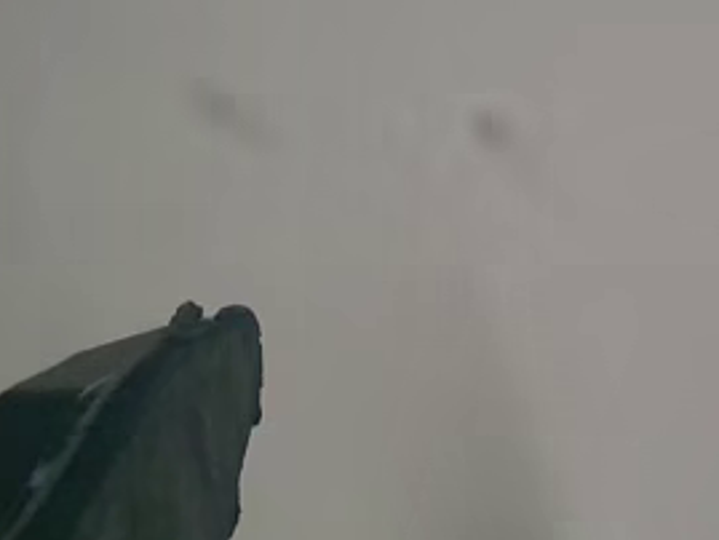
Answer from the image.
How far into the scene is point (522,207), counting from the camera (centimeters)?
About 20 cm.
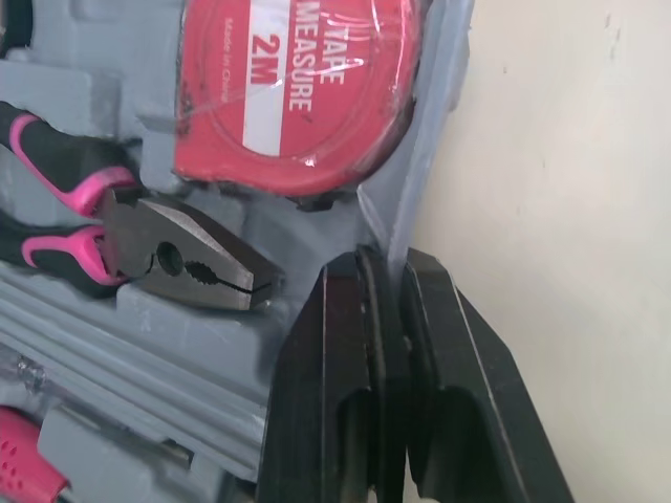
How far into the scene is point (392,283), counting from the camera (centimeters)?
About 8 cm.
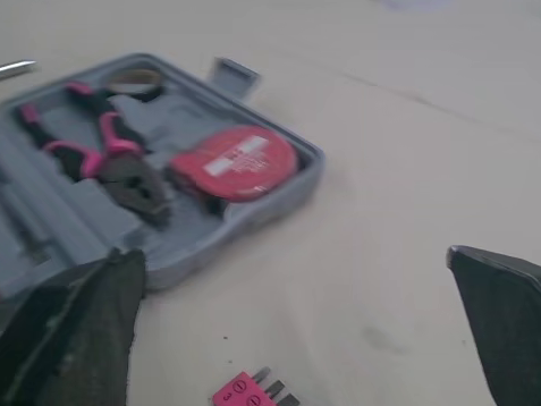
How far into the scene is point (290,310), counting from the camera (centimeters)?
About 19 cm.
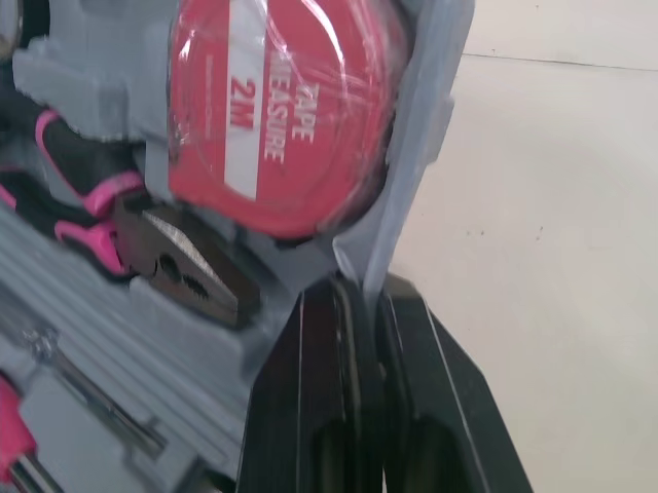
How far into the scene is point (353,143), counting from the camera (centimeters)?
About 7 cm.
